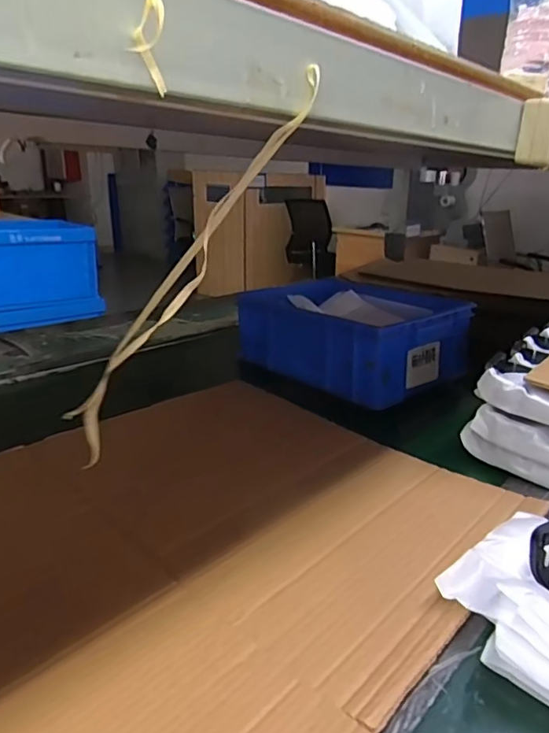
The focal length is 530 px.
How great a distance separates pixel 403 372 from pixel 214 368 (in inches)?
17.42

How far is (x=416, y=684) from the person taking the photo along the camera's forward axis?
0.405m

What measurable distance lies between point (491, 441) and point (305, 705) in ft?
1.502

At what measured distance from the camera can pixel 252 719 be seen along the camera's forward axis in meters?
0.379

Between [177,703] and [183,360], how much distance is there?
826 mm

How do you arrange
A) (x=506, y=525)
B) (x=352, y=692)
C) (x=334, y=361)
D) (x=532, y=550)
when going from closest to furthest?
(x=352, y=692) → (x=532, y=550) → (x=506, y=525) → (x=334, y=361)

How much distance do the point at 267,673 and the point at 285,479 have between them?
12.11 inches

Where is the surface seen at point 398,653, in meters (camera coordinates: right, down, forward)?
(0.101, 0.233, 0.428)

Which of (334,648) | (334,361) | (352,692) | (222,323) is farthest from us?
(222,323)

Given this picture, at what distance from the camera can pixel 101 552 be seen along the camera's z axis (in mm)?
554

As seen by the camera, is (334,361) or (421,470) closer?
(421,470)

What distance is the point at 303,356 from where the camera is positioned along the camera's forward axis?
37.80 inches

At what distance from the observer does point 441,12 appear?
49.2 centimetres

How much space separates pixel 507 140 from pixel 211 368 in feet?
2.735

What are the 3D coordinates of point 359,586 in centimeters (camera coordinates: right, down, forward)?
(8.3, 21.3, 51.3)

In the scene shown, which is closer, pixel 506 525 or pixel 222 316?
pixel 506 525

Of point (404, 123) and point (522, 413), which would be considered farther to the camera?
point (522, 413)

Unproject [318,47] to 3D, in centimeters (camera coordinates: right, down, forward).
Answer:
(2.1, -14.8, 24.8)

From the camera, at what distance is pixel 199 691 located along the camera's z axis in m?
0.398

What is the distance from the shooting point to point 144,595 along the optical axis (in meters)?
0.506

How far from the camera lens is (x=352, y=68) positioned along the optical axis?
0.894 feet

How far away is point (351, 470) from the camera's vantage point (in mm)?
735

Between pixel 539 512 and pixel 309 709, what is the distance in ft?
1.211
